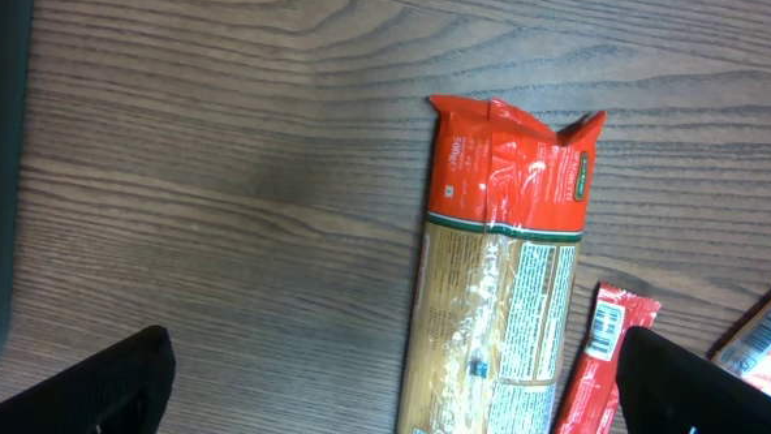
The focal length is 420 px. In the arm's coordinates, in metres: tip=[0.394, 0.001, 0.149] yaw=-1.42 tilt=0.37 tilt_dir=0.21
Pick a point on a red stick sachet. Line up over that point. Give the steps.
Red stick sachet: pixel (627, 310)
Spot straight below the gripper: (395, 234)
Gap right in the image ≈ 0.134 m
Gap up in the image ≈ -0.042 m
Image right, in the arm's axes = (cos(yaw), sin(yaw)) = (cos(-1.42), sin(-1.42)) = (0.150, -0.989)
Image up, in the arm's axes = (-sin(yaw), cos(yaw)) = (0.989, 0.150)
Move = gap right × image right + gap up × image up = 0.134 × (0.150, -0.989) + (-0.042) × (0.989, 0.150) = (-0.021, -0.139) m
Target = tip + move = (0.394, 0.001) + (-0.021, -0.139) = (0.373, -0.138) m
Distance to move = √((-0.021)² + (-0.139)²) = 0.141 m
Already lined up (within 0.02 m)? 0.141 ≥ 0.02, so no
